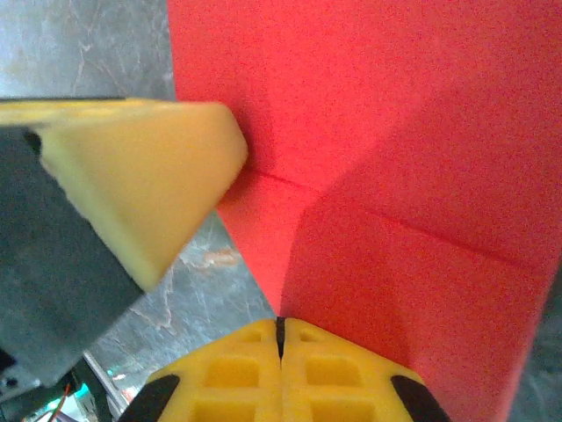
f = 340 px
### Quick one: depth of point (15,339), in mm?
68mm

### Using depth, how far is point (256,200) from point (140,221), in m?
0.031m

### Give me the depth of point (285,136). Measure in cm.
7.5cm

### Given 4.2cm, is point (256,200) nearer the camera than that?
no

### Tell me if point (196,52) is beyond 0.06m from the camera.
yes

